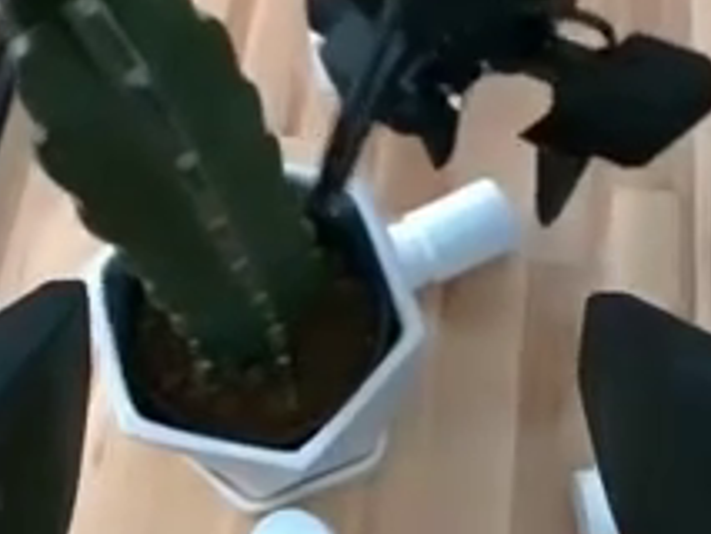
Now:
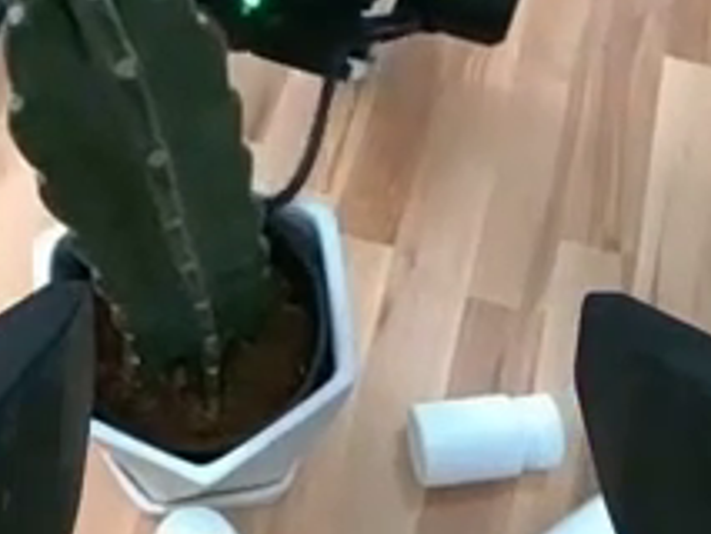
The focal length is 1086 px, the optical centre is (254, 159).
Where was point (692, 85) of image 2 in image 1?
out of view
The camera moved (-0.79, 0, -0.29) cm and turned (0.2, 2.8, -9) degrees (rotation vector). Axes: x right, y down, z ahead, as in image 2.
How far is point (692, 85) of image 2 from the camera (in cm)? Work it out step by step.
In image 1: out of view, so can't triangulate
Depth ≈ 66.9 cm
